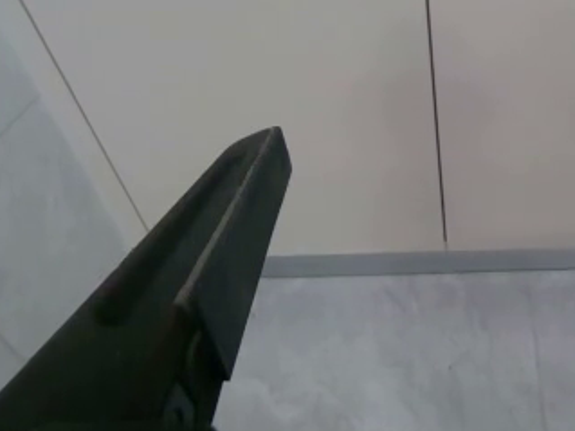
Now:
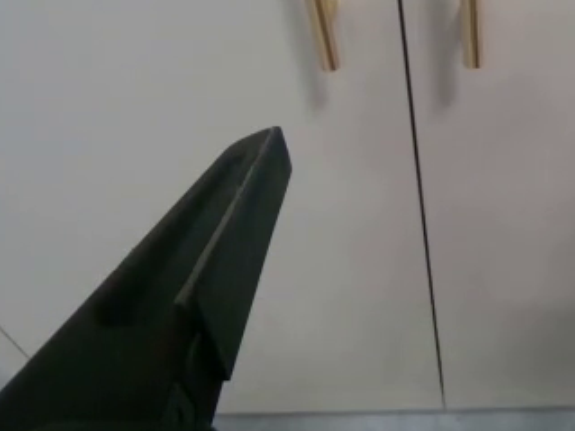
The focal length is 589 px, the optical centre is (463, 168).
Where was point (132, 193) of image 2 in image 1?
[236, 34]
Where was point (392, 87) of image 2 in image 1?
out of view
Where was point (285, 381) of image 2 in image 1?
[325, 215]
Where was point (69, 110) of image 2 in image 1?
out of view
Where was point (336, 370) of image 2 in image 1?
[364, 204]
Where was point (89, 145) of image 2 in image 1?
out of view
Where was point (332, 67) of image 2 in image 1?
out of view
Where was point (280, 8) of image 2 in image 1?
out of view
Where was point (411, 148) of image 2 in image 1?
[424, 0]
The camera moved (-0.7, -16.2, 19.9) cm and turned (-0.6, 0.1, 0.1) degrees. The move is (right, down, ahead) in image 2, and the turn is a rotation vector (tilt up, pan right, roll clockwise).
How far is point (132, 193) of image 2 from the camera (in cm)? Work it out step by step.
Same point in image 1: (236, 34)
Lens distortion: small
Without the rotation = (236, 34) rotated by (0.6, -0.1, -0.1) degrees = (234, 28)
Disparity in y = 28 - 193 = -165 px
Pixels from centre = 28 - 168 = -140 px
Depth = (focal length * move down - pixels from centre * move ahead) / disparity = (589 * (-16.2) - (-140) * 19.9) / (-165) = (-9541.8 - (-2786)) / (-165) = -6755.8 / (-165) = 40.9 cm
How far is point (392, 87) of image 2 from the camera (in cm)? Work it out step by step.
Same point in image 1: out of view, so can't triangulate
Depth by eye ~ 35.6 cm
